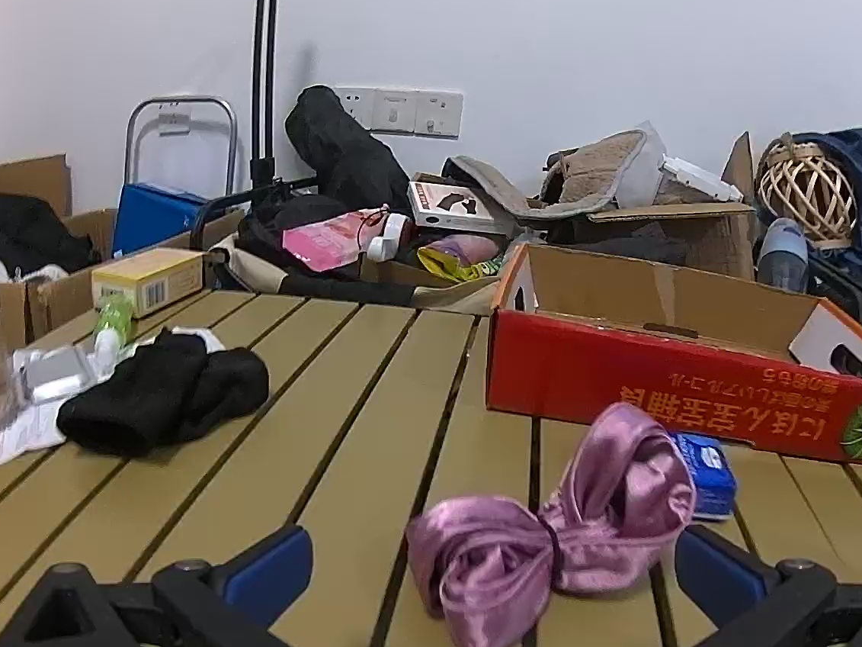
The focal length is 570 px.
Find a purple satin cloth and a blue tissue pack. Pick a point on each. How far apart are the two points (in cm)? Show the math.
Purple satin cloth: pixel (485, 559), depth ≈ 21.1 cm
Blue tissue pack: pixel (713, 480), depth ≈ 29.6 cm
Difference in the image plane ≈ 12.5 cm
Depth difference = 29.6 − 21.1 = 8.5 cm
Distance = √(difference in the image plane² + depth difference²) = √(12.5² + 8.5²) = 15.1 cm
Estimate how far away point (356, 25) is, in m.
0.947
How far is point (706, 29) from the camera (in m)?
0.901
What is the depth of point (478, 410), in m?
0.398
